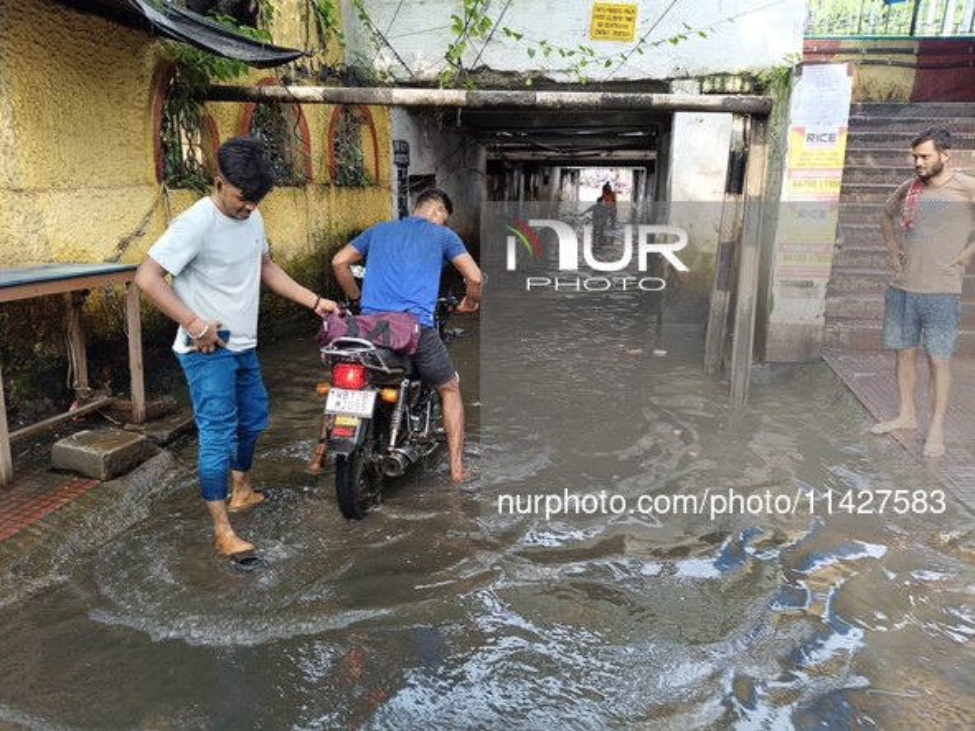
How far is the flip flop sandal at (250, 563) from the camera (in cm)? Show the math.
Endpoints: (232, 565), (264, 558)
True span ≈ 16.2 cm
Span in pixels = √((264 - 232)² + (565 - 558)²) = 33 px
Focal length ≈ 760 px
Distance = focal length × true span / span in pixels = 760 × 16.2 / 33 = 373.1 cm
